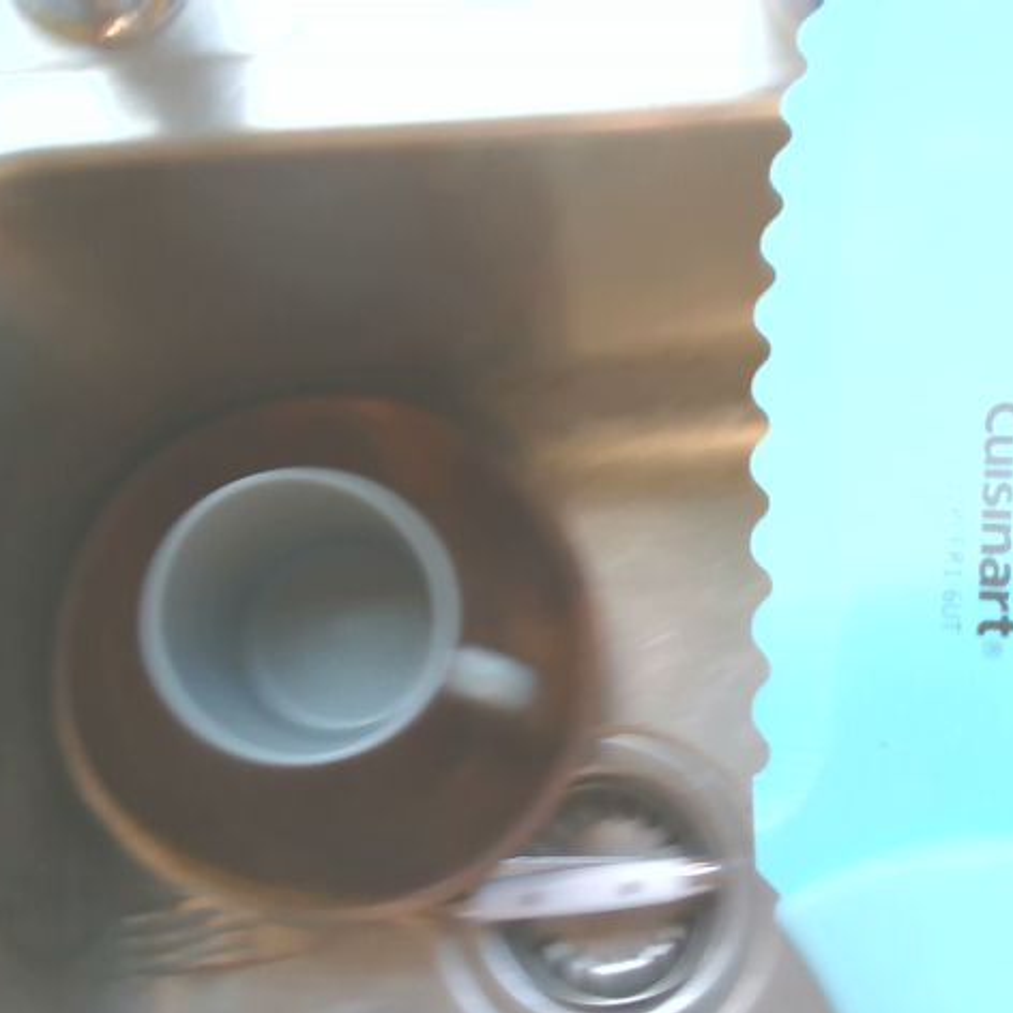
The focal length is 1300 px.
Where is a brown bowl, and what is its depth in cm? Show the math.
Pixel: (385, 831)
Edge pixels: (59, 644), (595, 667)
Span in the image = sqrt((595 - 59)^2 + (667 - 644)^2) = 536 px
Physical span ≈ 17.7 cm
Distance = focal length * physical span / span in the image = 1300 * 17.7 / 536 = 42.9 cm
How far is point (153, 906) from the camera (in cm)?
44.6
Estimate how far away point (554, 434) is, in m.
0.492
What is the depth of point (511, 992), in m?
0.442
